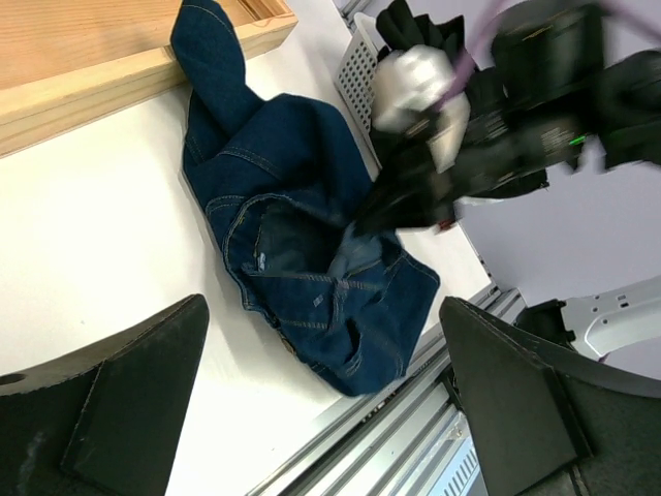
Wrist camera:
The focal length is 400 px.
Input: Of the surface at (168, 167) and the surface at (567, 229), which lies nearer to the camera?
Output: the surface at (168, 167)
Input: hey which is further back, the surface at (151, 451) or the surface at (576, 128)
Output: the surface at (576, 128)
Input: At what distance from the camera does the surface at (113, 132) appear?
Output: 35.9 cm
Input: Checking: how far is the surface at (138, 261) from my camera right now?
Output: 32.2 cm
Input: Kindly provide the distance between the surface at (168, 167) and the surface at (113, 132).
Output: 5.5 cm
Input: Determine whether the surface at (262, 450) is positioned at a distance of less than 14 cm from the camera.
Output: no
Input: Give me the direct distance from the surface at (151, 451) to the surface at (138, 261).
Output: 25.1 cm
